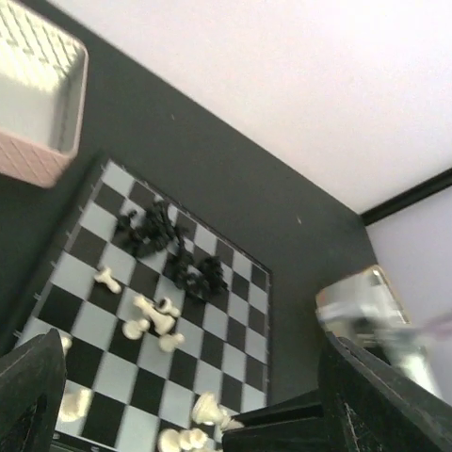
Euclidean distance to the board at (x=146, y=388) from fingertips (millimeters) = 235
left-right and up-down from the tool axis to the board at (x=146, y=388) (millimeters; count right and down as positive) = [-40, 180]
